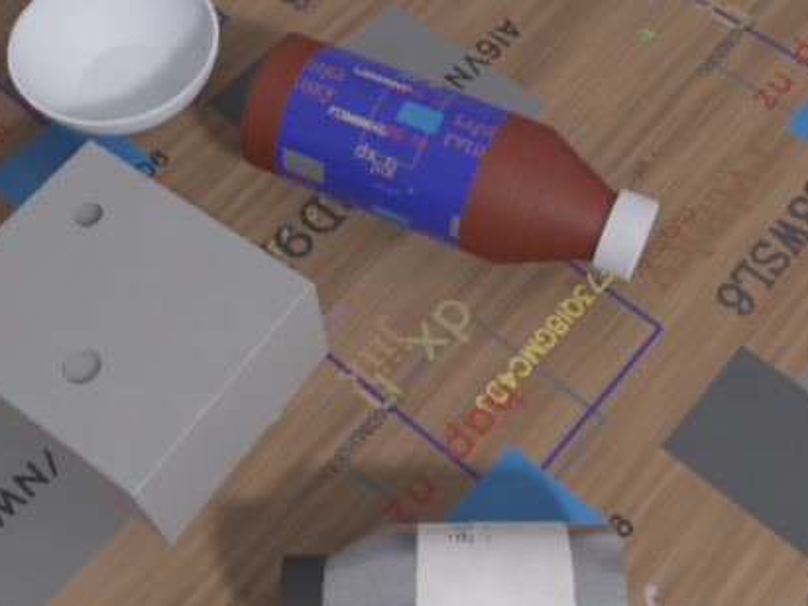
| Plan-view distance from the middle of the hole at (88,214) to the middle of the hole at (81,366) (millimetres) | 55 mm |
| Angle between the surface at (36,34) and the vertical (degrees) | 25° |
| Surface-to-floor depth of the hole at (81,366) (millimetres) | 3 mm |
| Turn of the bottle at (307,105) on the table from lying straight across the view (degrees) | 26° |
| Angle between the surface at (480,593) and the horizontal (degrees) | 5° |
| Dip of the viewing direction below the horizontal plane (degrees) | 63° |
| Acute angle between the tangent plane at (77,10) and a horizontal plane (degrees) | 58° |
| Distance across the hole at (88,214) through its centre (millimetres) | 10 mm |
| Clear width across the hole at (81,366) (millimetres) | 12 mm |
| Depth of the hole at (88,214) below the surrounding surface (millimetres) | 5 mm |
